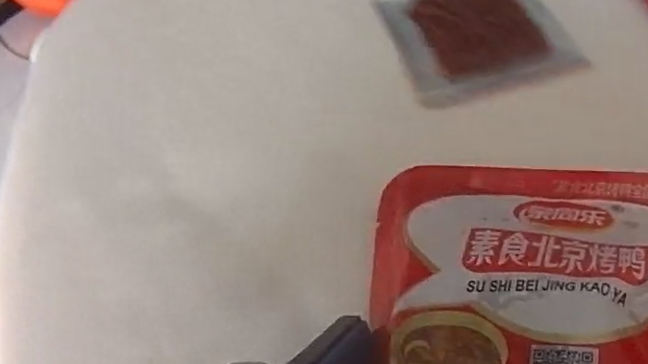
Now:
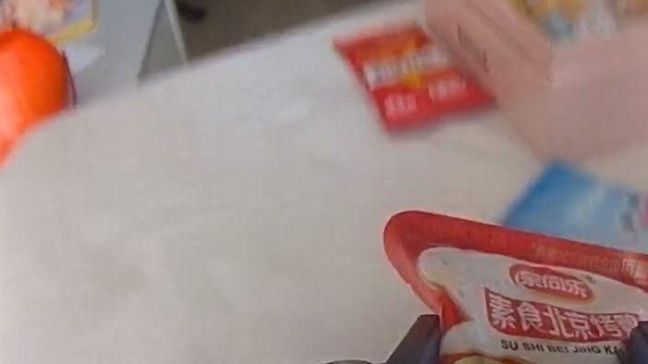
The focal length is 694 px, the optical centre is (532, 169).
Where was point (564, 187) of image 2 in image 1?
out of view
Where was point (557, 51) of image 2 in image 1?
out of view
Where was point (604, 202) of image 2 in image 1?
out of view
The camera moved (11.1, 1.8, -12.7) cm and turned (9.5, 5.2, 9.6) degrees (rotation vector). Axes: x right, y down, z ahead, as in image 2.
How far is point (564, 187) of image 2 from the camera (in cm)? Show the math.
Match in image 1: out of view, so can't triangulate
Depth: about 31.0 cm
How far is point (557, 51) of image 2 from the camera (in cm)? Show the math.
Match in image 1: out of view, so can't triangulate
Depth: about 30.4 cm
